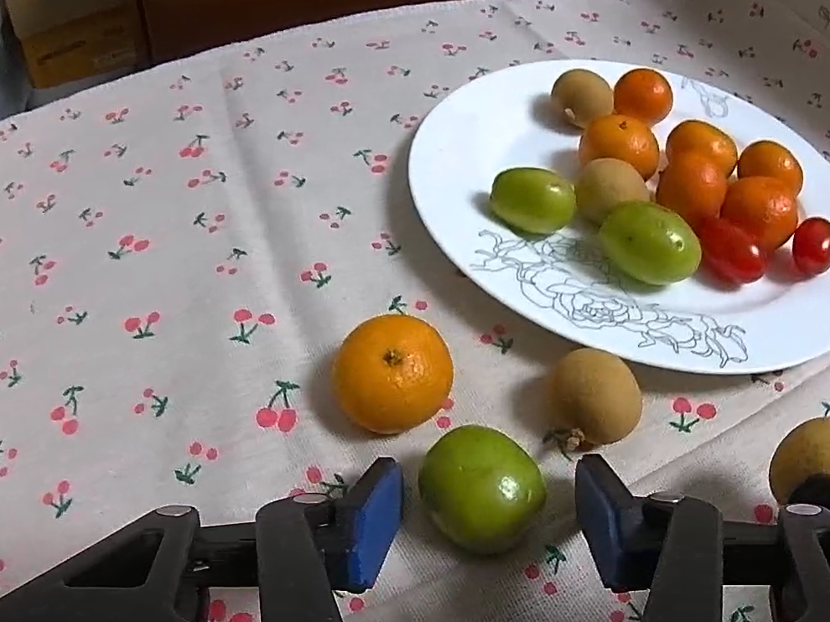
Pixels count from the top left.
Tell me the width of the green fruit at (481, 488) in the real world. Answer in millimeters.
31 mm

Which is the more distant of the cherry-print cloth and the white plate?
the white plate

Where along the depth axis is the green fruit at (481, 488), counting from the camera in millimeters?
145 mm

